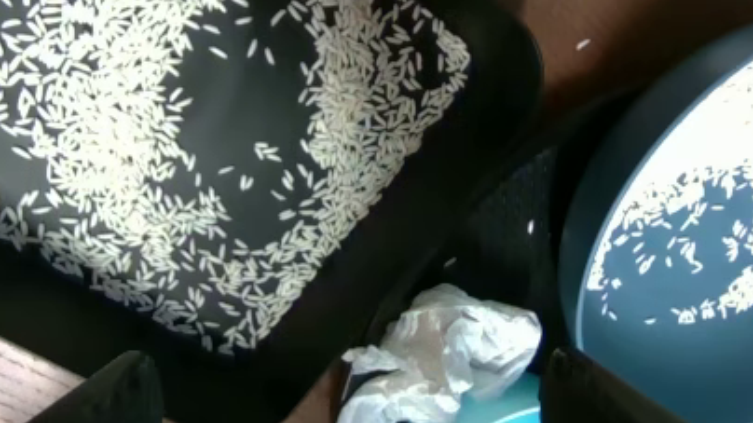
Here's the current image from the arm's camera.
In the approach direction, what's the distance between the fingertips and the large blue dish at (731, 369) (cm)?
15.7 centimetres

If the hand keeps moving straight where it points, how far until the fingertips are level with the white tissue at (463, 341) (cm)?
11.6 centimetres

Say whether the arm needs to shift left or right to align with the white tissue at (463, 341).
Right

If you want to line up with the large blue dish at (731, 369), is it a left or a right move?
Right

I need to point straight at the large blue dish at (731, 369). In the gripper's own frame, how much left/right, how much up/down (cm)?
Right by 19.1 centimetres, then down by 15.2 centimetres

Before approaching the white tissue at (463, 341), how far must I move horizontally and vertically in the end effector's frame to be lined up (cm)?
Right by 4.4 centimetres, then down by 9.6 centimetres

